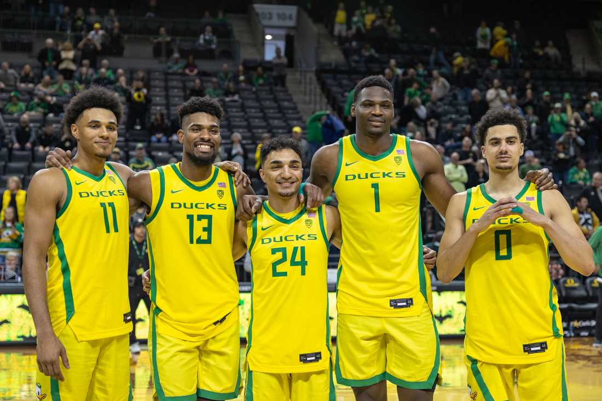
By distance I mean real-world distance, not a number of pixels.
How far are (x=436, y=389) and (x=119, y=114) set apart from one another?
14.3ft

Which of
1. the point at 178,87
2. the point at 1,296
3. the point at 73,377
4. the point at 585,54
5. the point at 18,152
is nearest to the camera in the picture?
the point at 73,377

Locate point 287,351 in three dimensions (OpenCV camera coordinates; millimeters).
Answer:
(-74, 838, 4098)

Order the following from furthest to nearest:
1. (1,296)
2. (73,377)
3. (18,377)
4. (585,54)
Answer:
1. (585,54)
2. (1,296)
3. (18,377)
4. (73,377)

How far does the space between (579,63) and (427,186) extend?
72.2ft

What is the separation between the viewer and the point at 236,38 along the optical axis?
22.6 m

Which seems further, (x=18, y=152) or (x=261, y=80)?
(x=261, y=80)

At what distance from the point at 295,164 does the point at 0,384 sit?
15.4ft

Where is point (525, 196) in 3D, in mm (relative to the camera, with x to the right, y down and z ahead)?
(1224, -21, 4027)

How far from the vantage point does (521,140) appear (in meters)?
4.14

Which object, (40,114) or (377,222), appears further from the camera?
(40,114)

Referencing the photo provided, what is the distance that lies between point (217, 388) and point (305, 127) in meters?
12.7

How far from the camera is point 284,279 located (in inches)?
163

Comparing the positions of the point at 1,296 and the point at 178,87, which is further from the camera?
the point at 178,87

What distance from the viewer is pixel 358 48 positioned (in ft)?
69.8

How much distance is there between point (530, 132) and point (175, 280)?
14.0 m

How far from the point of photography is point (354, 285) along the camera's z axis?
432 centimetres

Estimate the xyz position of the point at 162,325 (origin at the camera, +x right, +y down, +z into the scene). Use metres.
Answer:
(-0.79, 0.71, 4.21)

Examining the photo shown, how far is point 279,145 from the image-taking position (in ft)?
14.2

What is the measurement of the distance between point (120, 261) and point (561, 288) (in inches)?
321

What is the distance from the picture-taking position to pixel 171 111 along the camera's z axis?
15922 millimetres

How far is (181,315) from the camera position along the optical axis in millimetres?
4176

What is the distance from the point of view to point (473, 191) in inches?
164
